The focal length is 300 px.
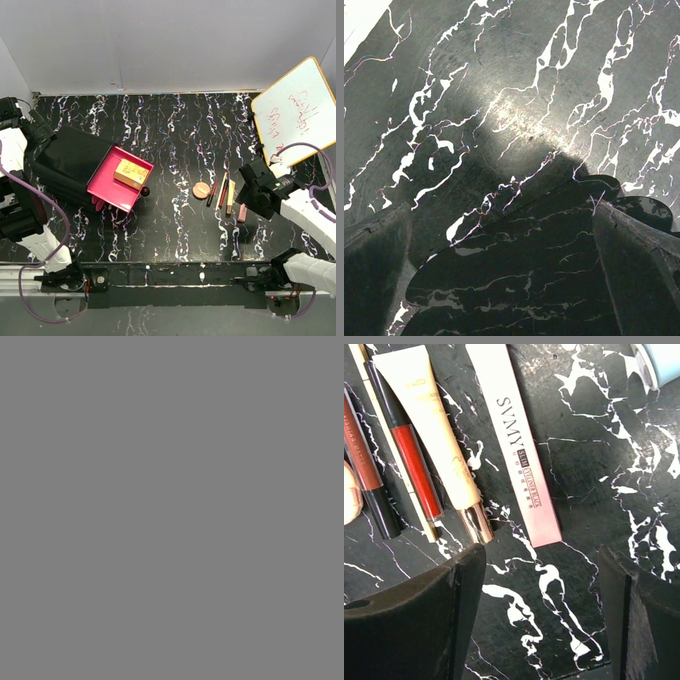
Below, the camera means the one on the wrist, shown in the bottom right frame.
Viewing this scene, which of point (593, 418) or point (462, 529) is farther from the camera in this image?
point (462, 529)

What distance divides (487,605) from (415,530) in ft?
0.271

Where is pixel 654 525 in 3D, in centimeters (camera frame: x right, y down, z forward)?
(9.7, 0.9, 19.5)

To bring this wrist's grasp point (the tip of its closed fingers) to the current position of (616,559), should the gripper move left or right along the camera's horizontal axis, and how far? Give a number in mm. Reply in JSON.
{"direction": "right", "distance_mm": 27}

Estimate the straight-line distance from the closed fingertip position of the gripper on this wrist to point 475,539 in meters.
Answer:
0.076

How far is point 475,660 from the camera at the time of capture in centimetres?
28.3

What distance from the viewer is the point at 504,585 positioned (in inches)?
9.56

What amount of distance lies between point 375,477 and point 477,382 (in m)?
0.096

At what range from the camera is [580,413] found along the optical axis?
0.592ft

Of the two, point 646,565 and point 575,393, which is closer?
point 575,393

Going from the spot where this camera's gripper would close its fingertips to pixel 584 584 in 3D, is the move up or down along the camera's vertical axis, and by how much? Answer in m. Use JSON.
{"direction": "down", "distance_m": 0.036}

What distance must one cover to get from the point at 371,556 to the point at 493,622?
0.368ft

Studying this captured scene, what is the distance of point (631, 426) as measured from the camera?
0.577 ft

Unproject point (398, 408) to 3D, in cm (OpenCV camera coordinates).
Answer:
(-6.8, -6.3, 19.6)

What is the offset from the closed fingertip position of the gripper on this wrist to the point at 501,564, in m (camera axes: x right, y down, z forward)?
(-0.022, 0.021, 0.088)

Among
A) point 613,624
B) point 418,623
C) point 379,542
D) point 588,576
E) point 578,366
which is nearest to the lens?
point 418,623

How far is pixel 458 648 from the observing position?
0.350ft

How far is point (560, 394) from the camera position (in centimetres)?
17.9

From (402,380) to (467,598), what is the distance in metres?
0.133

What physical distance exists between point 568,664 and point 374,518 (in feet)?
0.650

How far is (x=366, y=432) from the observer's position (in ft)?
0.721

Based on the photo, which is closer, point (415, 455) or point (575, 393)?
point (575, 393)

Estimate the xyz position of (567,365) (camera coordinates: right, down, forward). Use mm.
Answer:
(32, -85, 172)

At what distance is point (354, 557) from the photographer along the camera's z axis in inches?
10.46

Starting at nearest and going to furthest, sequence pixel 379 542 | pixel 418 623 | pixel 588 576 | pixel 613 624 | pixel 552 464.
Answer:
pixel 418 623
pixel 613 624
pixel 552 464
pixel 588 576
pixel 379 542

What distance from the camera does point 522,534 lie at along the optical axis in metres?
0.222

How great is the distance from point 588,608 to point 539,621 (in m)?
0.044
